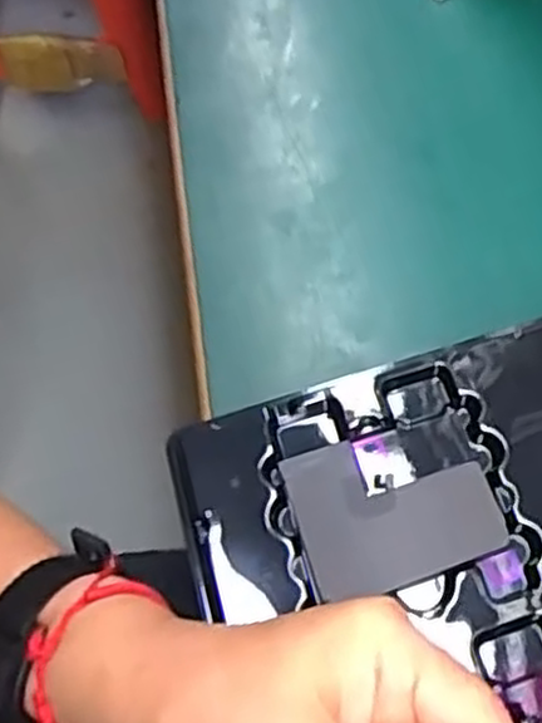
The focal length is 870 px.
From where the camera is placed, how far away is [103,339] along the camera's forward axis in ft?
4.587

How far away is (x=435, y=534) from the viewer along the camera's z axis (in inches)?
13.44

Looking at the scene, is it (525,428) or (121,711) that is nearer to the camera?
(121,711)

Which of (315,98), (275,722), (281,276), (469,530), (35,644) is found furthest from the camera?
(315,98)

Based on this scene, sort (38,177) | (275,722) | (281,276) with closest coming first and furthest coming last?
(275,722) → (281,276) → (38,177)

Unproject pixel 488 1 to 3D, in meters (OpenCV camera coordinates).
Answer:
(0.137, -0.228, 0.521)

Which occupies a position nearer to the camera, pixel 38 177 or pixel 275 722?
pixel 275 722

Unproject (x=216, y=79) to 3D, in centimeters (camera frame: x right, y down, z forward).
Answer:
(-3.2, -16.2, 49.4)

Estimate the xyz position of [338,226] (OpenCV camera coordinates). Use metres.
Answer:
(0.036, -0.072, 0.462)

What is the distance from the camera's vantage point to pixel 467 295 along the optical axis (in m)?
0.457

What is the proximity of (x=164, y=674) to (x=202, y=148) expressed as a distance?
293 millimetres

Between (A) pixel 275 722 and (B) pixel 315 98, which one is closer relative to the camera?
(A) pixel 275 722

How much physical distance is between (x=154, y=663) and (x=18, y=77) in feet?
3.877

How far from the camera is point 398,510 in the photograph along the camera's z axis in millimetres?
346

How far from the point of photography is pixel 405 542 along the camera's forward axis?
1.119 ft

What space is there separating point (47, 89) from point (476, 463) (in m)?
1.135

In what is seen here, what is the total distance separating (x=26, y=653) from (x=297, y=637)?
0.090 m

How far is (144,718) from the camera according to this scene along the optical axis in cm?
26.6

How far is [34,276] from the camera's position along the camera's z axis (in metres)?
1.418

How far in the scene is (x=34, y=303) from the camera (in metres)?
1.426

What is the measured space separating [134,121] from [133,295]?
0.267 metres

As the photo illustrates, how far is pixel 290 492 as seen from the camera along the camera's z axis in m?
0.350

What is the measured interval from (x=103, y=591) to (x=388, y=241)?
0.239 metres
